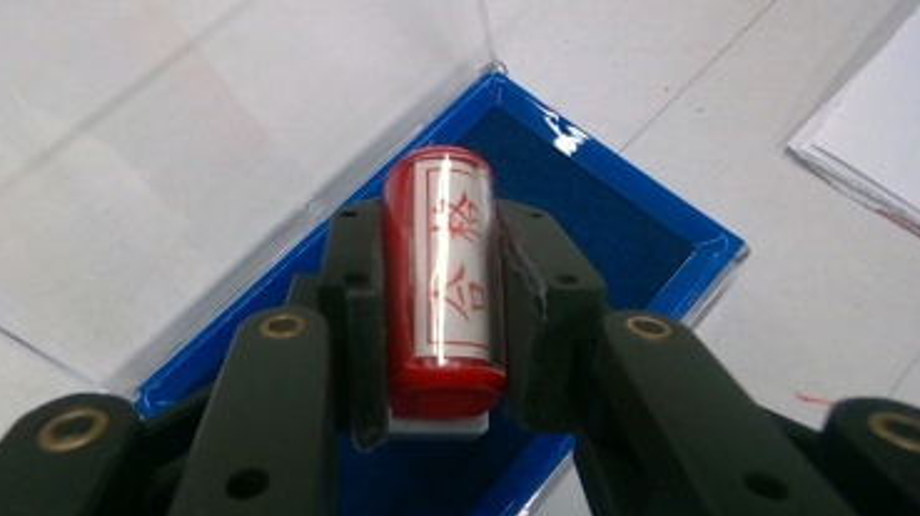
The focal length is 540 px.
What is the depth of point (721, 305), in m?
0.145
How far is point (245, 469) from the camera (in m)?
0.055
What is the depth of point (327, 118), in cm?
17.2
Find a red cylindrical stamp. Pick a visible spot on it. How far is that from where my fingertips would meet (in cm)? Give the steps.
Where the fingertips would meet: at (423, 275), depth ≈ 10.8 cm
Red cylindrical stamp: at (440, 218), depth ≈ 10.2 cm
Forward = object depth - fingertip depth = 10.2 - 10.8 = -0.6 cm
Right of the fingertips ≈ 0.3 cm
Down from the fingertips ≈ -1.1 cm
Distance = √(forward² + right² + down²) = √((-0.6)² + 0.3² + (-1.1)²) = 1.3 cm
